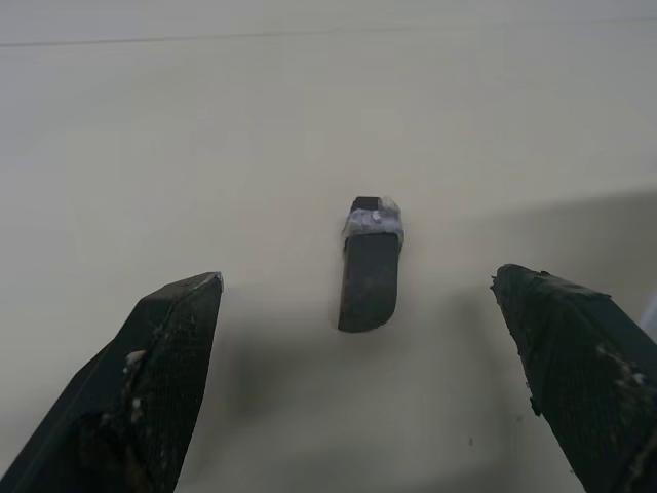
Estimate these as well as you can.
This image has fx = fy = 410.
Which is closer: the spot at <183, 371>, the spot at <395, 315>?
the spot at <183, 371>
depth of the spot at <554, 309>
7.5 centimetres
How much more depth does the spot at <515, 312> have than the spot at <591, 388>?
2.6 centimetres
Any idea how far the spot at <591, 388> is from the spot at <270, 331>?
7.1 centimetres
